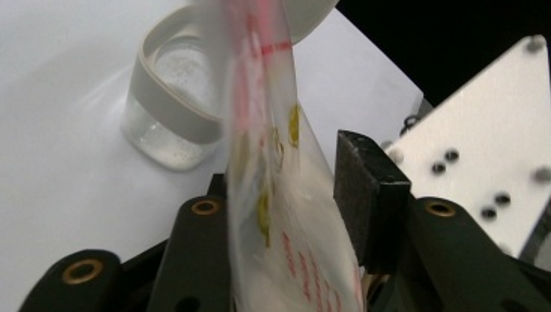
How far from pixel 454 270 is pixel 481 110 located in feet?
0.29

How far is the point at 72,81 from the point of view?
25.3 cm

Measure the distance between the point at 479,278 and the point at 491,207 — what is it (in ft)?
0.24

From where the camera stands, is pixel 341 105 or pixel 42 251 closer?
pixel 42 251

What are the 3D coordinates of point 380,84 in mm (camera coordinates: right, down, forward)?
(143, -97, 444)

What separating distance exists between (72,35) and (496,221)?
314mm

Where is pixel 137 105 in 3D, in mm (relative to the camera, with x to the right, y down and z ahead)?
(-90, -33, 210)

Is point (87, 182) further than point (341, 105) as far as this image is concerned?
No

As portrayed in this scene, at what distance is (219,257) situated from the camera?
0.199 feet

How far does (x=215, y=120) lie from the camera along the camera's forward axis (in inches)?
7.52

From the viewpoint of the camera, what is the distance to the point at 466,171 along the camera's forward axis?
120 millimetres

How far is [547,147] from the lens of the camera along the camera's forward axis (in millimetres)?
116

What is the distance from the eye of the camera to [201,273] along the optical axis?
0.186ft

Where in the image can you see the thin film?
(273, 198)

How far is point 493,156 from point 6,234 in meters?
0.27

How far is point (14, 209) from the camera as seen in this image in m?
0.21

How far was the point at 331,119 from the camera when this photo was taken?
0.38 m

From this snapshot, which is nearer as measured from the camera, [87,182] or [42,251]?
[42,251]
